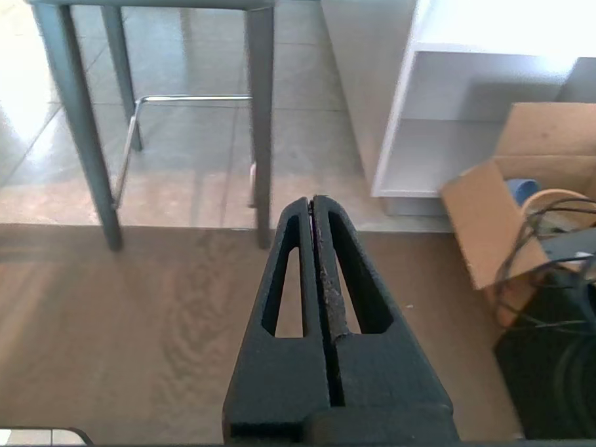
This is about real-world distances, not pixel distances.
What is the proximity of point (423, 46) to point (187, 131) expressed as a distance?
2.654ft

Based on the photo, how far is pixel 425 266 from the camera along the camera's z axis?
38.50 inches

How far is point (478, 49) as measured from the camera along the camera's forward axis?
755 mm

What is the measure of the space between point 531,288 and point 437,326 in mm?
202

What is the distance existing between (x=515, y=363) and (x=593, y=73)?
766 mm

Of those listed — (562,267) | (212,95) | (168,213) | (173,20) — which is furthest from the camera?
(173,20)

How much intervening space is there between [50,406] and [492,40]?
39.19 inches

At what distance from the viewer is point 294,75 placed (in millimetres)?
1639

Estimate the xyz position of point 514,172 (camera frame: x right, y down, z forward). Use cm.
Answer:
(46.9, -11.0, 93.9)

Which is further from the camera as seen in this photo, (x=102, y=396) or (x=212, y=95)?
(x=212, y=95)

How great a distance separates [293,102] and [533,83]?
72.8 cm

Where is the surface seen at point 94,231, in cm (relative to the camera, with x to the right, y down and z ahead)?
(-48.9, 1.8, 99.1)

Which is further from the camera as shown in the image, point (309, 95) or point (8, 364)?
point (309, 95)

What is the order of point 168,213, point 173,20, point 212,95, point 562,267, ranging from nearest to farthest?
point 562,267 < point 168,213 < point 212,95 < point 173,20

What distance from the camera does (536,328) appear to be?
695 millimetres

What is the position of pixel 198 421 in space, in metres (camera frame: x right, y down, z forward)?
(-0.167, 0.333, 0.698)

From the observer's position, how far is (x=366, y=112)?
105.0 centimetres

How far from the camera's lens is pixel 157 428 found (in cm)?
68.5

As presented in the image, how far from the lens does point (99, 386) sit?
727mm

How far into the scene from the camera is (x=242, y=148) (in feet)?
4.184

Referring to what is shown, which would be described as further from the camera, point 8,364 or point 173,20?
point 173,20

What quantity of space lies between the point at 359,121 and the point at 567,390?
30.61 inches

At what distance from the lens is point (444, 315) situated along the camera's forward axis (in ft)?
2.904
